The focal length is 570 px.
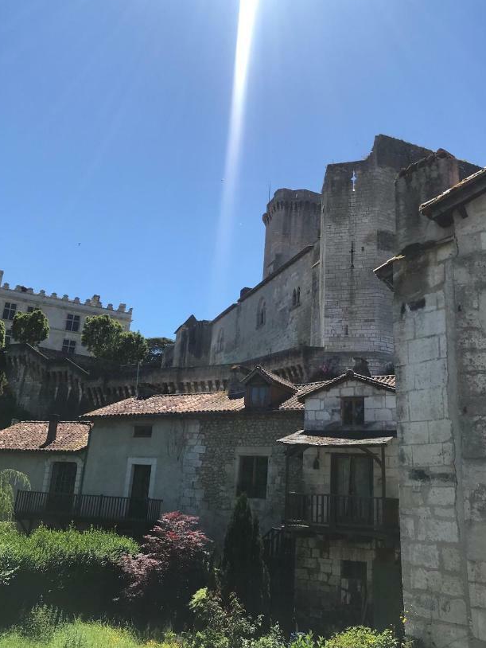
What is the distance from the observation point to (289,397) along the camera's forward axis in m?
19.8

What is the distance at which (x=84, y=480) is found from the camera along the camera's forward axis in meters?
21.8

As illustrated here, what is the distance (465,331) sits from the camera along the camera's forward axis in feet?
24.3

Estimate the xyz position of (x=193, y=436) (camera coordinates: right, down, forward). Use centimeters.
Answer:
(-172, 392, 1983)

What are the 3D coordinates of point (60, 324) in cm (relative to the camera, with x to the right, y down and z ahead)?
(-1966, 5, 6123)

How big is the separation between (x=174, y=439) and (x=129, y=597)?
672 centimetres

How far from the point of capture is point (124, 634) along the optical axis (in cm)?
1267

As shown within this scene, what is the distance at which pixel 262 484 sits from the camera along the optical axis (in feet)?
58.6

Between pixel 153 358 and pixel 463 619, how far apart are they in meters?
62.5

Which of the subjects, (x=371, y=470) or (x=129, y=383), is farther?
(x=129, y=383)

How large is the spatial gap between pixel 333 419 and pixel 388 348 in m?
13.6

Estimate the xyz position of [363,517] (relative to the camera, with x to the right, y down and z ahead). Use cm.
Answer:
(311, 496, 1474)

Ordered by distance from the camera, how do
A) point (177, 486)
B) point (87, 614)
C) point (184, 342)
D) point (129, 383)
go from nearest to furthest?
1. point (87, 614)
2. point (177, 486)
3. point (129, 383)
4. point (184, 342)

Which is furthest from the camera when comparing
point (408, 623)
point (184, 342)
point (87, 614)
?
point (184, 342)

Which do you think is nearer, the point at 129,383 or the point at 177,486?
the point at 177,486

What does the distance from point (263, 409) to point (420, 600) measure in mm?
11550

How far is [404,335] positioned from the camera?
8.13 metres

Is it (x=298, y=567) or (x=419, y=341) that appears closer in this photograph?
(x=419, y=341)

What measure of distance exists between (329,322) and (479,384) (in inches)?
914

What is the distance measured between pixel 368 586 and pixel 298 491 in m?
3.25

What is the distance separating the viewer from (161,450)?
2038cm

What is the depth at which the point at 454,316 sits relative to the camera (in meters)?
7.59

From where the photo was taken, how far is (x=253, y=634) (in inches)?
406
